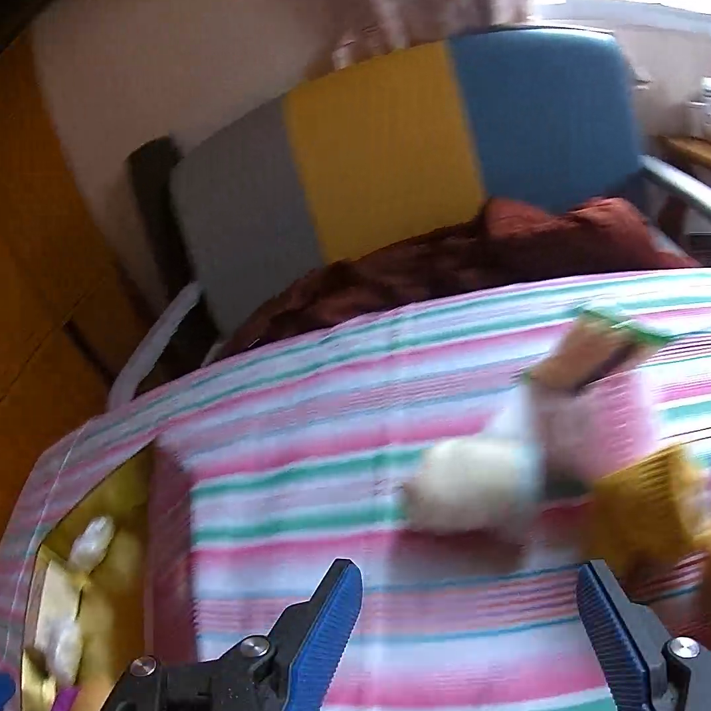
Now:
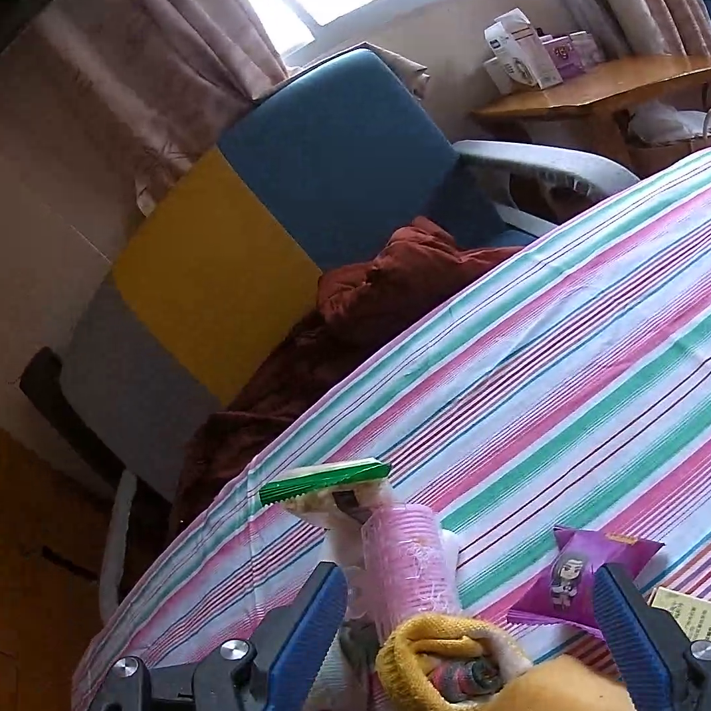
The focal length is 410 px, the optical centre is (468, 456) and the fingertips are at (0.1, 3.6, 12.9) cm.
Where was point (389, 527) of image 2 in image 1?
[632, 389]
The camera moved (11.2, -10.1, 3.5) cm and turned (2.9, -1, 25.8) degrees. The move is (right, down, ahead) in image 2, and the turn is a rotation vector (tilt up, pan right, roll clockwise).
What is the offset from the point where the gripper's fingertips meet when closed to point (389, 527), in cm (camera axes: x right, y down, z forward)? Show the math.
Match in image 1: (632, 389)
Lens distortion: small
With the camera's turn undone = (632, 389) rotated by (-2.9, 1, -25.8) degrees = (597, 343)
Disparity in x = 597 - 389 = 208 px
Pixels from centre = 597 - 468 = 129 px
Depth = (focal length · move right - pixels from centre · move ahead) / disparity = (410 · 11.2 - 129 · 3.5) / 208 = (4592 - 451.5) / 208 = 4140.5 / 208 = 19.9 cm
Right of the camera ≈ -4.0 cm
Down from the camera ≈ 3.6 cm
Offset = (right, down, depth) - fingertips = (-4.0, 3.6, 19.9) - (0.1, 3.6, 12.9) = (-4.1, 0.0, 7.0) cm
Is that point where the fingertips would close? no
